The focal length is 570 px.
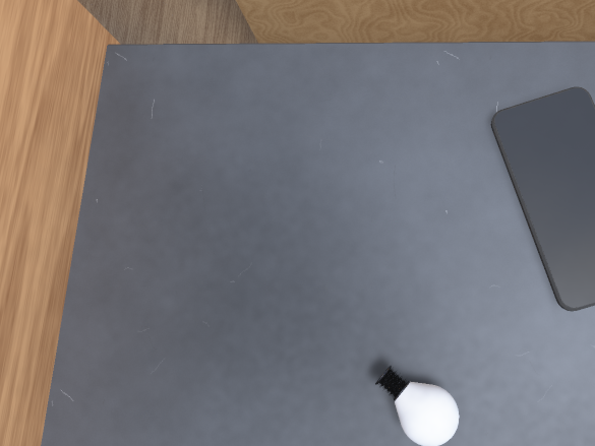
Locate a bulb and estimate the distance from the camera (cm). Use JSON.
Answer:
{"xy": [422, 409], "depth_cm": 35.6}

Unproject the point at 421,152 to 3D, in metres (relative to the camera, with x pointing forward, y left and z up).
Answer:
(0.430, -0.094, 0.053)

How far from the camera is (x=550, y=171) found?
398 millimetres

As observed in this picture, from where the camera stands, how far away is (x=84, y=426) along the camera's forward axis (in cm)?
44.0

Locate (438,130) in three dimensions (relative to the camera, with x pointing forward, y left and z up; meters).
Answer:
(0.430, -0.108, 0.071)

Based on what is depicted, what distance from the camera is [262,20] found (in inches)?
36.39

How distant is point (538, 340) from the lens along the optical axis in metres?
0.384

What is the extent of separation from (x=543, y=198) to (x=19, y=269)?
0.369 meters

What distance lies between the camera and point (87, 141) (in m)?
0.486

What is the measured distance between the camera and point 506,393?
1.252ft

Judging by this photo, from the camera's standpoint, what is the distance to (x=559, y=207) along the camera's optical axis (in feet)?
1.285

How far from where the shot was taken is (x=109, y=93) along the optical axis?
0.497m

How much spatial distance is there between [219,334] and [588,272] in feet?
0.875

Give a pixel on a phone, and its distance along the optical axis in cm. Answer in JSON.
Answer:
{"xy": [577, 200], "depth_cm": 39.0}

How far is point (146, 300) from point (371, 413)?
189 millimetres
